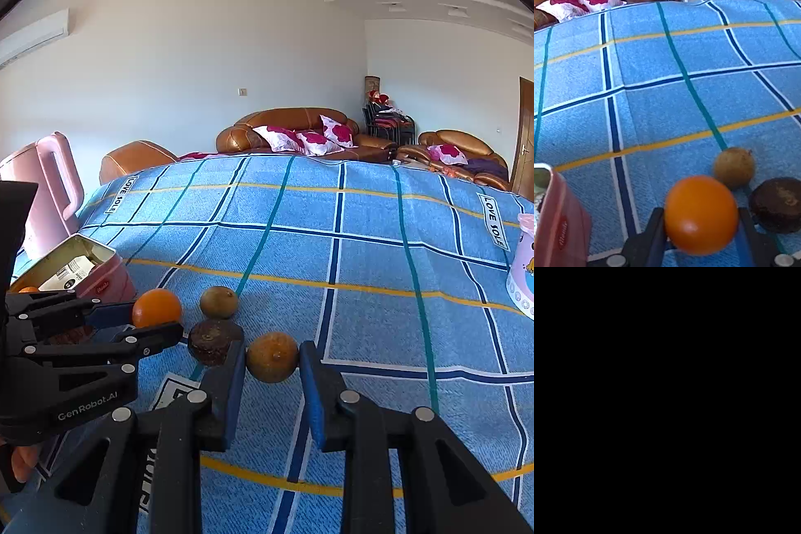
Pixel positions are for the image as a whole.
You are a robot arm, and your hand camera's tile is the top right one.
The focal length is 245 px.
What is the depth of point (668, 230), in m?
0.10
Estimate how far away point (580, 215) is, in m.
0.12
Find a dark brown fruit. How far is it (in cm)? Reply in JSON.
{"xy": [781, 206], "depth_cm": 12.3}
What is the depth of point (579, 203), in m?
0.12
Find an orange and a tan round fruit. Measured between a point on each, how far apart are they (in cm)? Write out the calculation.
Orange: pixel (701, 214), depth: about 10.0 cm
Tan round fruit: pixel (734, 166), depth: about 14.4 cm
Difference in the image plane: about 2.6 cm
Depth difference = 14.4 - 10.0 = 4.4 cm
Total distance = sqrt(difference in the image plane^2 + depth difference^2) = sqrt(2.6^2 + 4.4^2) = 5.1 cm
